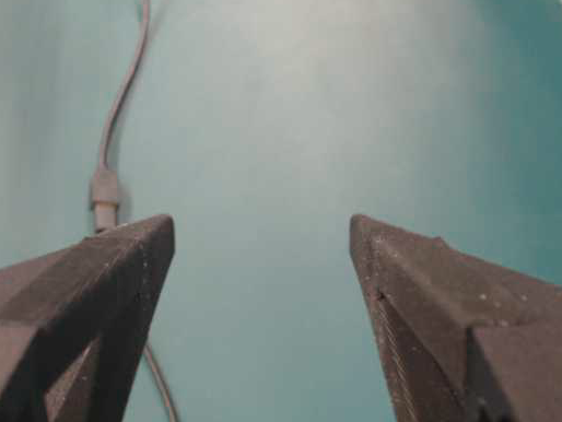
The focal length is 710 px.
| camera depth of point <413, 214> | 44.3 centimetres. |
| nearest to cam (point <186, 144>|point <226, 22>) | Point <186, 144>. |
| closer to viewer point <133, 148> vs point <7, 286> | Point <7, 286>. |
